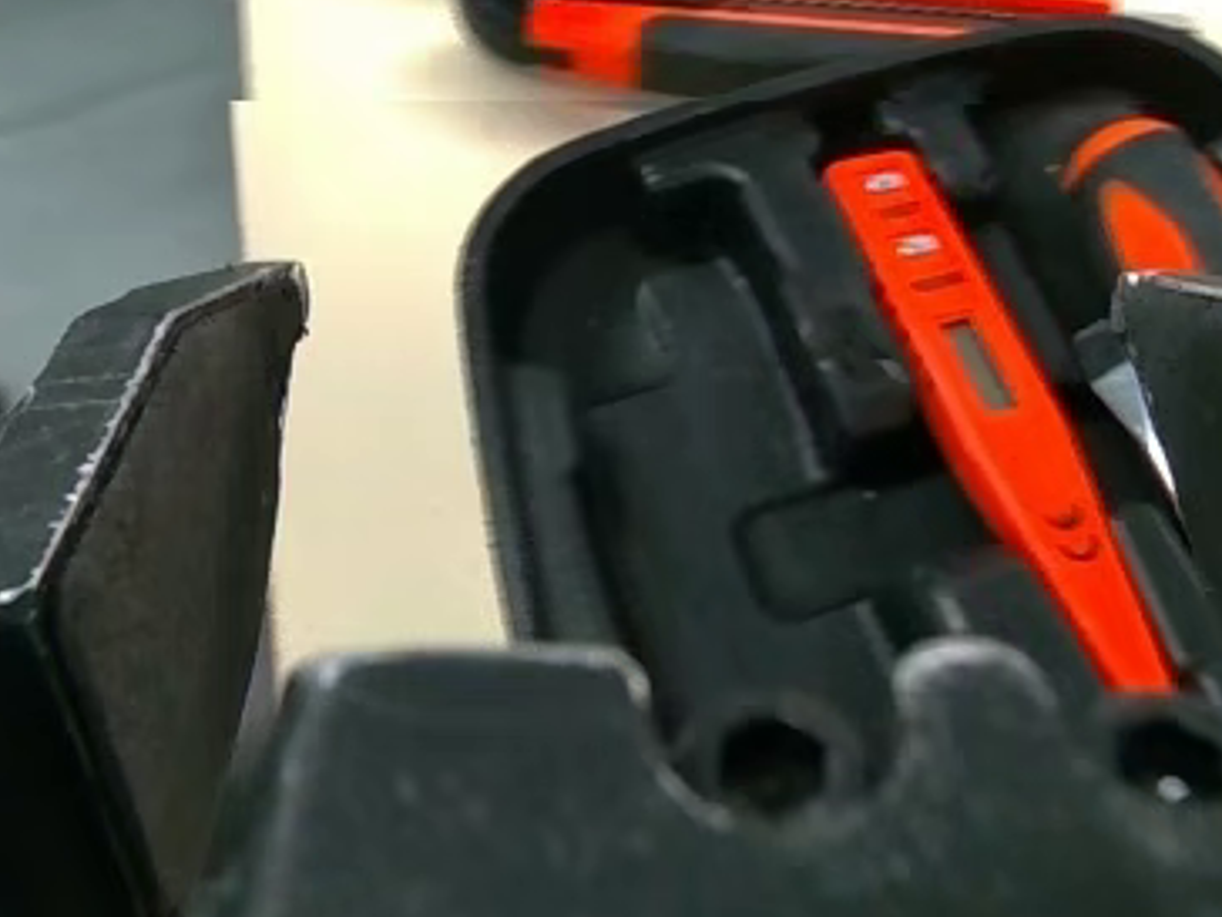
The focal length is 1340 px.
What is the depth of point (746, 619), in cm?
19.7
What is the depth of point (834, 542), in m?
0.204
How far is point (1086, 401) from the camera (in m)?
0.207
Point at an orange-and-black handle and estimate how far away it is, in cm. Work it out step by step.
Position in the image: (995, 411)
Opposite edges: (945, 456), (1056, 400)
Size in the image = sqrt((1056 - 945)^2 + (456 - 400)^2) = 124 px
Actual size ≈ 1.9 cm
Depth = focal length * actual size / size in the image = 1340 * 1.9 / 124 = 20.5 cm
